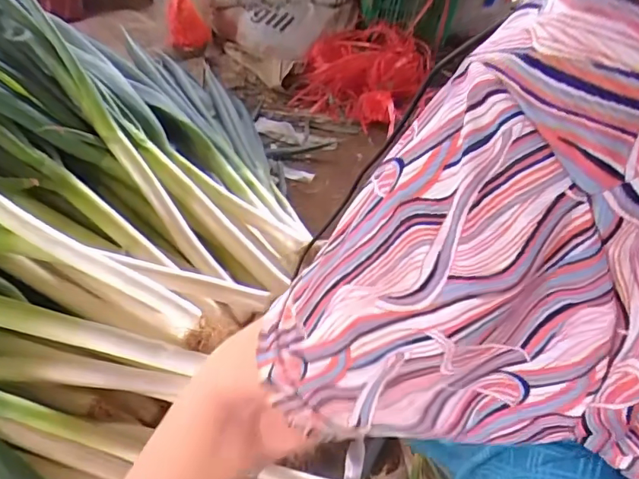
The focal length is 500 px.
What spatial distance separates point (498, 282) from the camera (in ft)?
0.641

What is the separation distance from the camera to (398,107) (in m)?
1.442

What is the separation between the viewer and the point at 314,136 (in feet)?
4.442

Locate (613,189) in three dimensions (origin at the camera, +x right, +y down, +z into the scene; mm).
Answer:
(96, -16, 163)

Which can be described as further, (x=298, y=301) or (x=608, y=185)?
(x=298, y=301)

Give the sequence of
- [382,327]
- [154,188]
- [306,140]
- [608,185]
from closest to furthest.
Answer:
[608,185]
[382,327]
[154,188]
[306,140]

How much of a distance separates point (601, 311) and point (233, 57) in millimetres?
1709

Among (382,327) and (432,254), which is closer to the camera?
(432,254)

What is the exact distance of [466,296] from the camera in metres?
0.205

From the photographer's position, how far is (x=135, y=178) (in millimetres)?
755

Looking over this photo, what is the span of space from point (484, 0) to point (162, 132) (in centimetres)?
108.9

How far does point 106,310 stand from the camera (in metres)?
0.625

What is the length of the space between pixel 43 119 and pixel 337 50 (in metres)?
0.928

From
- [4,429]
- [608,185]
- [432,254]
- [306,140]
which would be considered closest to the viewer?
[608,185]

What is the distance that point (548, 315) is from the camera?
0.693 ft

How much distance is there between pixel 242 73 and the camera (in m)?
1.627

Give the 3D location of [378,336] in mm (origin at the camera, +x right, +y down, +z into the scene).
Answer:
(28, 47, 240)

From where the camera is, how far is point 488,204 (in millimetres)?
186

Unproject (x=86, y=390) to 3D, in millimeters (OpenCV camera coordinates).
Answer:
(-264, 171, 564)

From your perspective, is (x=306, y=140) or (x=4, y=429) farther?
(x=306, y=140)

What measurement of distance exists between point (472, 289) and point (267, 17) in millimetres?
1645

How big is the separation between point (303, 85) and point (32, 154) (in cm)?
89.9

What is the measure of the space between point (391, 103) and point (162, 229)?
0.865m
